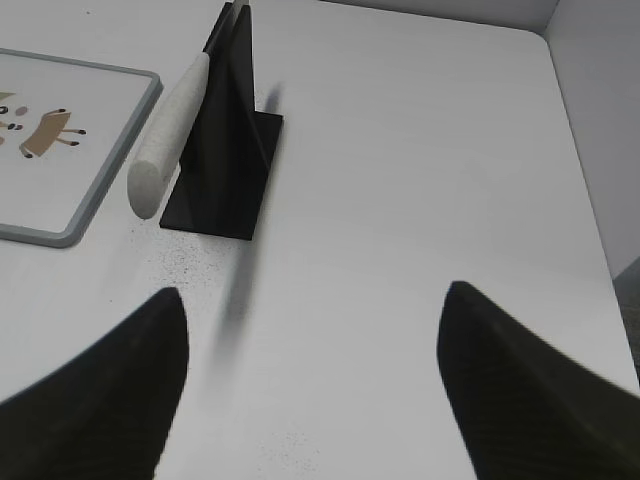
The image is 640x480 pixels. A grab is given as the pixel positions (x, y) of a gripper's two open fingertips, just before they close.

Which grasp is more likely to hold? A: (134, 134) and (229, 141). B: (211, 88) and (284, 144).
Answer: A

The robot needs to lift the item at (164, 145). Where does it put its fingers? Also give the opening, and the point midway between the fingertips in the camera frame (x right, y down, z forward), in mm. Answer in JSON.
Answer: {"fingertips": [[136, 126], [236, 131]], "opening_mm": 64, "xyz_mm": [-87, -60, 318]}

